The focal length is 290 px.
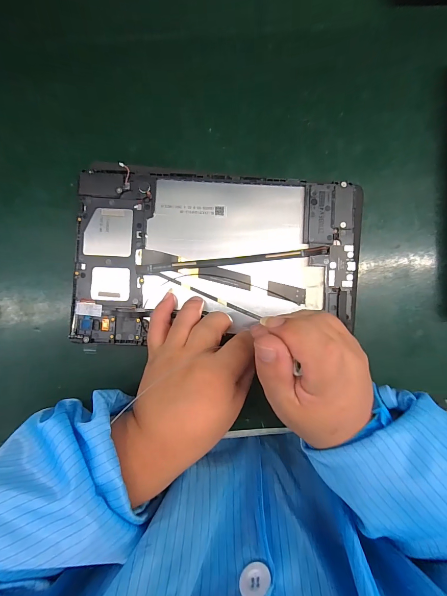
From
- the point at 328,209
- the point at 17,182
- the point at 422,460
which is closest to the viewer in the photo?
the point at 422,460

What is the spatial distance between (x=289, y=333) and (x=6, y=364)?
26.7cm

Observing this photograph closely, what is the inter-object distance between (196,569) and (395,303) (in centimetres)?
26.3

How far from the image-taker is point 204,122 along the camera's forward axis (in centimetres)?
28.4

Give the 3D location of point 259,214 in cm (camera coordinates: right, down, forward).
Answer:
(3.2, -7.4, 25.8)

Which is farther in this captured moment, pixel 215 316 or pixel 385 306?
pixel 385 306

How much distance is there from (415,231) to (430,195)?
0.04m

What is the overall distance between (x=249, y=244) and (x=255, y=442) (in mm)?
201

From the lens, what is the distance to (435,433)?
7.03 inches

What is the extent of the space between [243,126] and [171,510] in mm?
326

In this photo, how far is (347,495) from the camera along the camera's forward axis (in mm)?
188

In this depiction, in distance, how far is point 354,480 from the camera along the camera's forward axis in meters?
0.18

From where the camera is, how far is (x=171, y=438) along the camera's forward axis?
0.19 meters

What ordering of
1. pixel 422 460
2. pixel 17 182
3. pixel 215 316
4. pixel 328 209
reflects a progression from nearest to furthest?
pixel 422 460 < pixel 215 316 < pixel 328 209 < pixel 17 182

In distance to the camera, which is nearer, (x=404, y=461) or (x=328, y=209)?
(x=404, y=461)

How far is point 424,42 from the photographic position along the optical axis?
28.5 cm

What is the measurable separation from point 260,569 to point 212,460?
8.4 cm

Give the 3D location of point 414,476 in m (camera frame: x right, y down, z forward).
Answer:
(0.111, 0.104, 0.171)

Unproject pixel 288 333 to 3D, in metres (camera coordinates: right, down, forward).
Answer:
(0.036, 0.020, 0.163)

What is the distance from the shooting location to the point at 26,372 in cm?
27.3

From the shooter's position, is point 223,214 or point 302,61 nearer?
point 223,214

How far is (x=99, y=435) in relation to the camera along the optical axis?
184mm

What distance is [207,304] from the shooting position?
0.837ft
